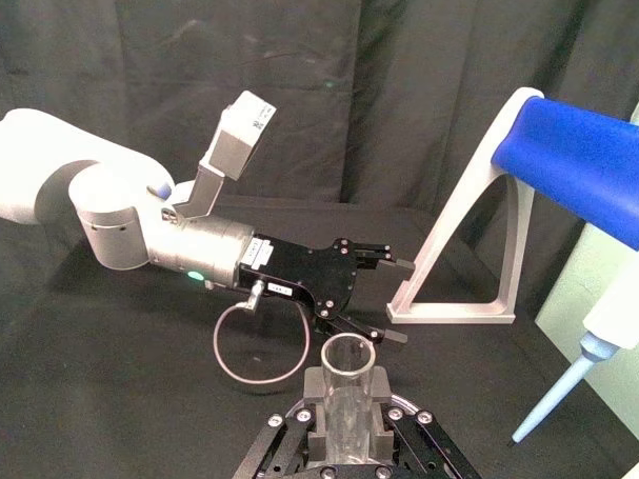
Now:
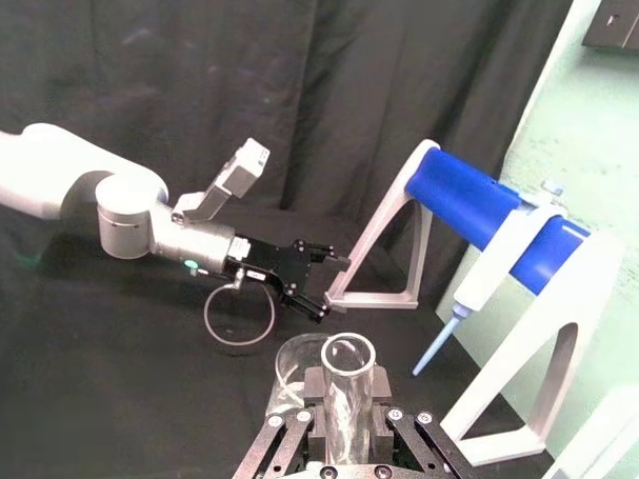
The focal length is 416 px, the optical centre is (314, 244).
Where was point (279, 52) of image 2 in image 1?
[325, 11]
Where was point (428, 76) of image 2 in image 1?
[520, 20]
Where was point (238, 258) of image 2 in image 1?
[254, 266]
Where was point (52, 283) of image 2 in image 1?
[57, 298]
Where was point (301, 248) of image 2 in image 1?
[344, 250]
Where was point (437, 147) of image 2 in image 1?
[540, 96]
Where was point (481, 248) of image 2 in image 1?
[628, 243]
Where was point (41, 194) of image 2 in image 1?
[9, 194]
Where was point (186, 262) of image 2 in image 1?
[190, 274]
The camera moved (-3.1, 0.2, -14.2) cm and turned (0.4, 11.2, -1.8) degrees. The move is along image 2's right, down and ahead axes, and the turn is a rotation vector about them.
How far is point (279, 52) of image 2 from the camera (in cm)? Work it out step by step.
Match in image 1: (325, 11)
Lens distortion: small
With the camera's turn undone = (325, 11) rotated by (-0.4, -11.2, 1.8) degrees = (251, 11)
Parallax in y = 11 - 52 = -41 px
Pixels from centre = 11 - 244 = -233 px
Depth = (focal length * move down - pixels from centre * move ahead) / parallax = (416 * 0.2 - (-233) * (-14.2)) / (-41) = (83.2 - 3308.6) / (-41) = -3225.4 / (-41) = 78.7 cm
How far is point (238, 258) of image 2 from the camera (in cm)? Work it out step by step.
Match in image 1: (254, 266)
Lens distortion: small
With the camera's turn undone = (254, 266) rotated by (-0.4, -11.2, 1.8) degrees = (167, 267)
Parallax in x = 167 - 238 = -71 px
Pixels from centre = 167 - 314 = -147 px
Depth = (focal length * move right - pixels from centre * move ahead) / parallax = (416 * (-3.1) - (-147) * (-14.2)) / (-71) = (-1289.6 - 2087.4) / (-71) = -3377 / (-71) = 47.6 cm
